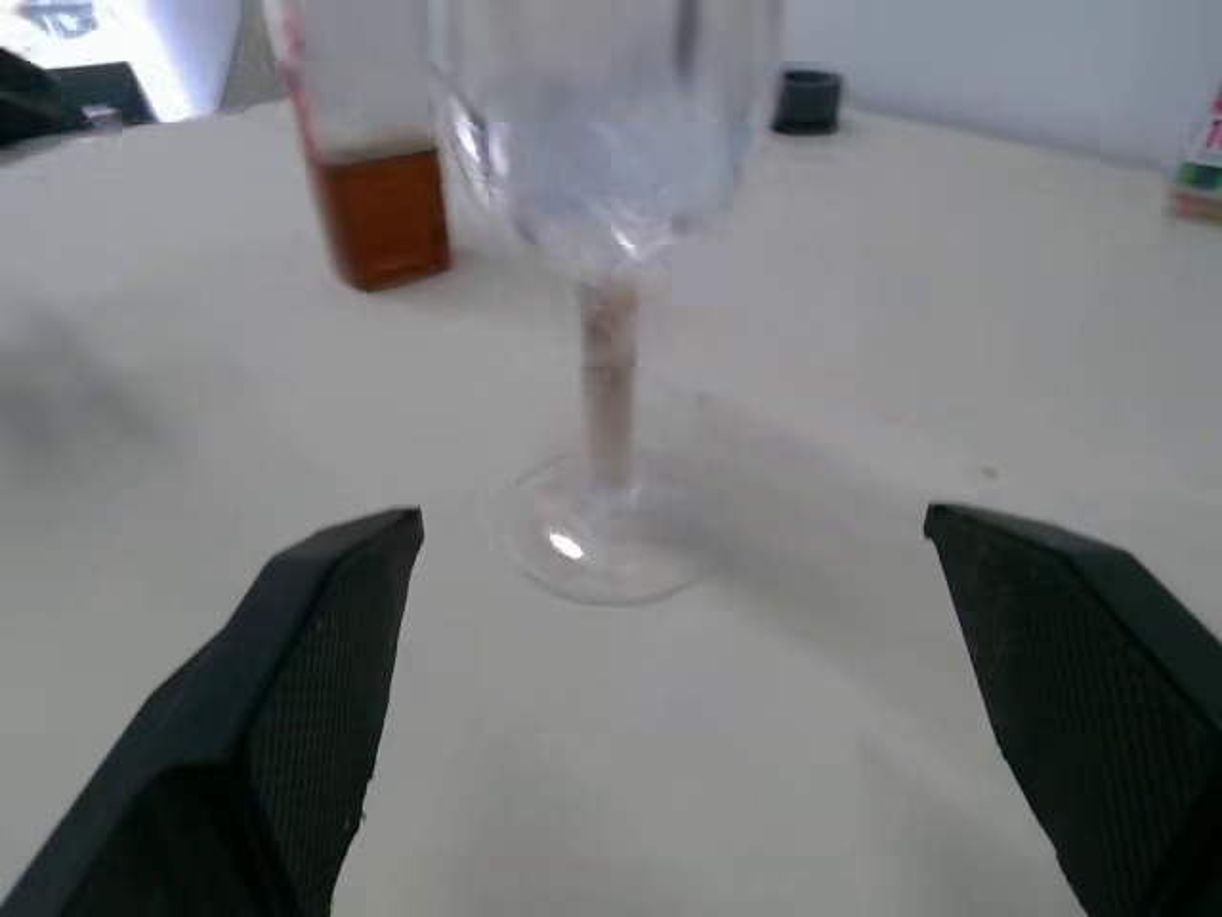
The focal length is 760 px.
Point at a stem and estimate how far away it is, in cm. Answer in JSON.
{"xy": [613, 300], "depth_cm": 17.2}
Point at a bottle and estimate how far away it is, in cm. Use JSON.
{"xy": [354, 56], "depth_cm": 29.2}
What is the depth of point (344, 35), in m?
0.286
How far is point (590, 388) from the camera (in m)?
0.210
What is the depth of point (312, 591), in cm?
7.0
